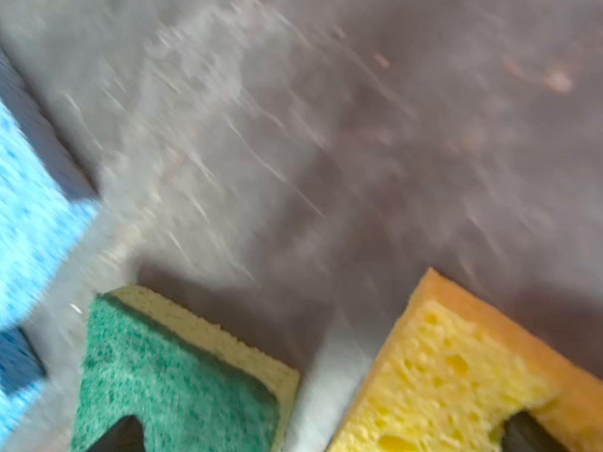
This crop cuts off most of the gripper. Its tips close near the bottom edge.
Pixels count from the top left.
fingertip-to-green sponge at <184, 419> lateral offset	left 35 mm
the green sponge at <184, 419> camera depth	112 mm
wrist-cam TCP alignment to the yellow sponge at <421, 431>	right 24 mm, up 7 mm
